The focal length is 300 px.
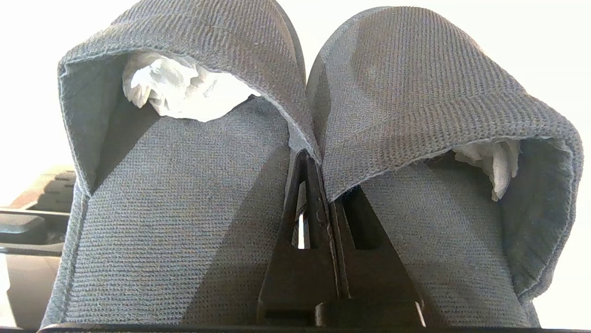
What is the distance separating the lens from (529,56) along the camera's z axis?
1.325 ft

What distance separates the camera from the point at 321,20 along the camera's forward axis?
39.6 centimetres

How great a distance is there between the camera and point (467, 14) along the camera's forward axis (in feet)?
1.273

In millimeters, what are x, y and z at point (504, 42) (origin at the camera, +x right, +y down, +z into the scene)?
(283, -172, 399)

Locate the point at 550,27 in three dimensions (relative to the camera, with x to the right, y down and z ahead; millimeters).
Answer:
(337, -190, 390)

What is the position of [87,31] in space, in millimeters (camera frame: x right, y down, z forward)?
(-292, -193, 412)

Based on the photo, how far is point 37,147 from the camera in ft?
1.580

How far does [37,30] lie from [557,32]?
0.714 m

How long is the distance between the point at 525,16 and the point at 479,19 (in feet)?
0.195

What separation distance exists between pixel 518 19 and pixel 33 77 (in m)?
0.690

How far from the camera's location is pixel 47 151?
0.484 metres

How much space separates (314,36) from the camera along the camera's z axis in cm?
40.1

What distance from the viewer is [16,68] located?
1.433 ft

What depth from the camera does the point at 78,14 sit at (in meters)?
0.406

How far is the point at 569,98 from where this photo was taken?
42.3 cm

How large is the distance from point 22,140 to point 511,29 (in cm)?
74.7
